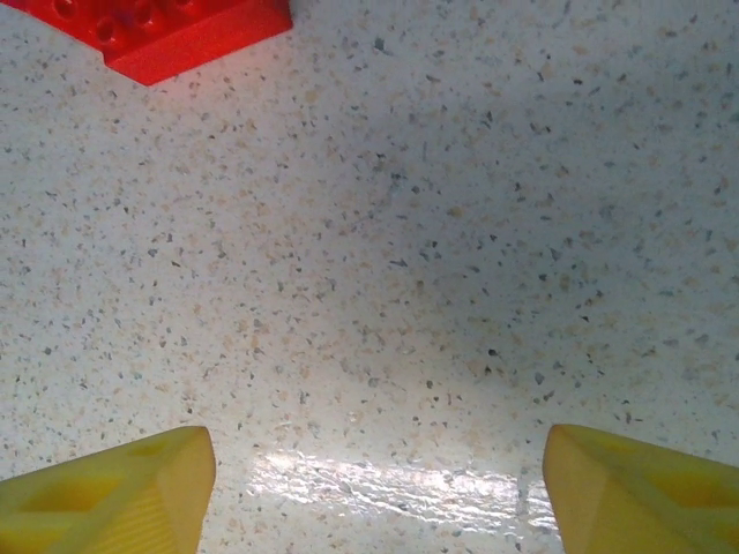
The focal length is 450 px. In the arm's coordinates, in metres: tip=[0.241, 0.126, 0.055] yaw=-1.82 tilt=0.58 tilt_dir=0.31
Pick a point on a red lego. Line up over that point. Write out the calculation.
Red lego: at (150, 40)
Spot straight below the gripper: (427, 399)
Error right in the picture ≈ -0.084 m
Error up in the picture ≈ 0.115 m
Picture right, in the arm's axes = (cos(yaw), sin(yaw)) = (cos(-1.82), sin(-1.82)) = (-0.247, -0.969)
Picture up, in the arm's axes = (-sin(yaw), cos(yaw)) = (0.969, -0.247)
Move = error right × picture right + error up × picture up = -0.084 × (-0.247, -0.969) + 0.115 × (0.969, -0.247) = (0.132, 0.053) m
New position = tip + move = (0.241, 0.126) + (0.132, 0.053) = (0.373, 0.179) m
Length of the move = √(0.132² + 0.053²) = 0.142 m
Lined up to begin with (within 0.02 m)? 0.142 ≥ 0.02, so no
